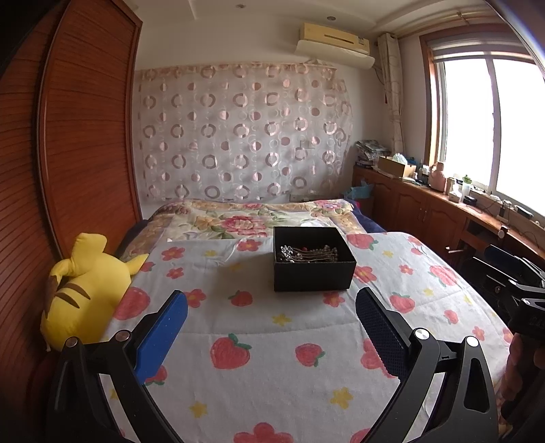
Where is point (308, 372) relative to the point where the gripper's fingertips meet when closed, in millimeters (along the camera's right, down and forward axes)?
(41, 125, 66)

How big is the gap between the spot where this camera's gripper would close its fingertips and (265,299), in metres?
0.19

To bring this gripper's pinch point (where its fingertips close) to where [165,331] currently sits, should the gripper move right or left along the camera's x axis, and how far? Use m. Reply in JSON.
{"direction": "left", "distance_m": 0.050}

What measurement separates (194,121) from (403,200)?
6.802 ft

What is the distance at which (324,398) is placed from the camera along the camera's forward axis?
0.541ft

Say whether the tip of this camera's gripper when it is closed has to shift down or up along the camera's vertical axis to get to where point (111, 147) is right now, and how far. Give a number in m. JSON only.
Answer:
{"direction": "up", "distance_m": 0.476}

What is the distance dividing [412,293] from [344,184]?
218.9 centimetres

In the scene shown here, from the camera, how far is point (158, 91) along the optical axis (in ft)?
5.05

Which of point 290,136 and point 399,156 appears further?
point 290,136

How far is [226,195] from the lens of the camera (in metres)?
2.16

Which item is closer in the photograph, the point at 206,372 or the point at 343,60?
the point at 206,372

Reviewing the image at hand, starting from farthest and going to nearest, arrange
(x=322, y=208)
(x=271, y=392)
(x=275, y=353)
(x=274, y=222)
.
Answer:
1. (x=322, y=208)
2. (x=274, y=222)
3. (x=275, y=353)
4. (x=271, y=392)

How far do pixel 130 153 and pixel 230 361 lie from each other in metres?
1.29

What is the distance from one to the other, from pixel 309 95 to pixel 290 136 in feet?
1.67

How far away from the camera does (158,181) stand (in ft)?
6.39

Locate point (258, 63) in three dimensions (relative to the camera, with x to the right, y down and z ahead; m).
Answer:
(-0.143, -1.692, 1.605)

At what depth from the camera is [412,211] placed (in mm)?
1418

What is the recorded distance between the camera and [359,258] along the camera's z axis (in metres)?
0.41

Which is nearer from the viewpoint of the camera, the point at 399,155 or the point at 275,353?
the point at 275,353

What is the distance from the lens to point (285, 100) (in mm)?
1816

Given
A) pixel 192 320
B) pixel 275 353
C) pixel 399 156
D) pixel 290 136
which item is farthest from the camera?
pixel 290 136

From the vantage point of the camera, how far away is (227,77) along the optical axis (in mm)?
1625

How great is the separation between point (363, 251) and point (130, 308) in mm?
471

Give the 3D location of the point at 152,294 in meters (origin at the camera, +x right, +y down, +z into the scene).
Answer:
(-0.201, 0.105, 0.299)

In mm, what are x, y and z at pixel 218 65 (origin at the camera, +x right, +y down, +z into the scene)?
(-535, -1655, 1551)

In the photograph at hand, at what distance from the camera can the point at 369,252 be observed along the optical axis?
432 millimetres

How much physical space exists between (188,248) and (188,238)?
23.66 inches
